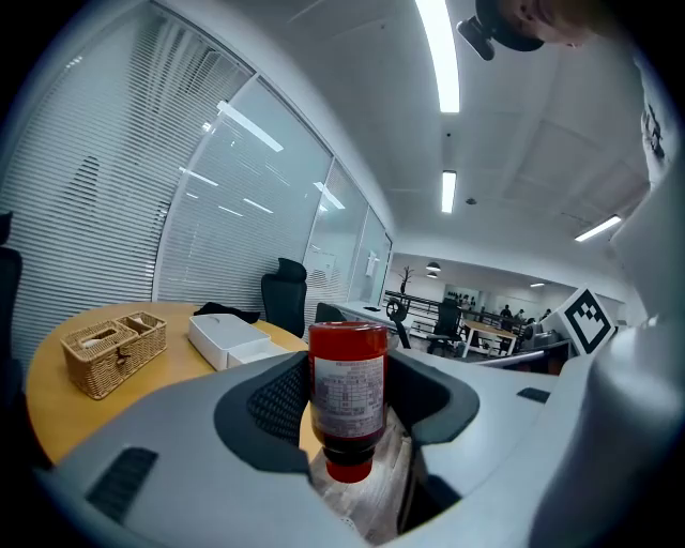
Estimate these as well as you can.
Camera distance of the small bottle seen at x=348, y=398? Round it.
7 cm
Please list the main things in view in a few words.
Bottle, gripper, basket, white box, tables, office chairs, window blinds, ceiling lights.
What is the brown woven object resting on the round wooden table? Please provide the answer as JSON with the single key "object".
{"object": "wicker basket"}
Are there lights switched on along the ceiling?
Yes, several ceiling lights are switched on.
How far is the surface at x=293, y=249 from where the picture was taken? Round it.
132 cm
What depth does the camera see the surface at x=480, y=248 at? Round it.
323 cm
